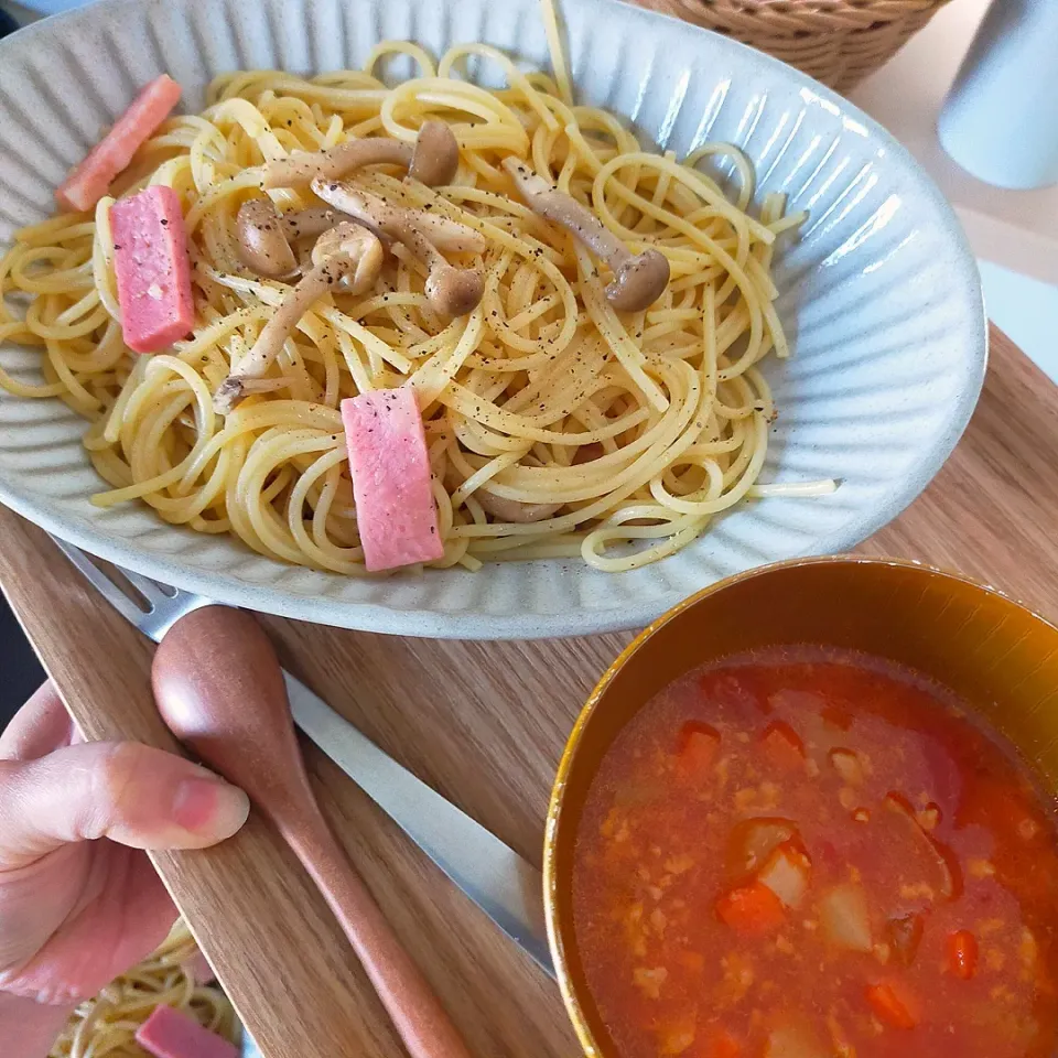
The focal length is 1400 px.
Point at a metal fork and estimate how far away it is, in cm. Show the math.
Position in the image: (369, 770)
Endpoints: (52, 537), (550, 956)
Apparent span = √((550 − 52)² + (956 − 537)²) = 651 px
Physical span ≈ 14.6 cm
Distance = focal length × physical span / apparent span = 1400 × 14.6 / 651 = 31.4 cm
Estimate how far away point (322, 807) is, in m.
0.322
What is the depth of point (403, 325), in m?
0.364
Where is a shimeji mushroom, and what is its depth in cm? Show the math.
Position in the image: (371, 151)
Endpoints: (263, 171), (457, 149)
Apparent span = √((457 − 263)² + (171 − 149)²) = 195 px
Physical span ≈ 5.1 cm
Distance = focal length × physical span / apparent span = 1400 × 5.1 / 195 = 36.6 cm
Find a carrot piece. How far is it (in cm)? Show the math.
Position in the image: (751, 909)
Endpoints: (716, 907), (785, 913)
Apparent span = √((785 − 716)² + (913 − 907)²) = 69 px
Physical span ≈ 1.3 cm
Distance = focal length × physical span / apparent span = 1400 × 1.3 / 69 = 26.4 cm
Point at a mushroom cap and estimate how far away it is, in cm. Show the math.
Position in the image: (263, 239)
Endpoints: (247, 201), (279, 278)
Apparent span = √((279 − 247)² + (278 − 201)²) = 83 px
Physical span ≈ 2.1 cm
Distance = focal length × physical span / apparent span = 1400 × 2.1 / 83 = 35.4 cm
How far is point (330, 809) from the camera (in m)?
0.322
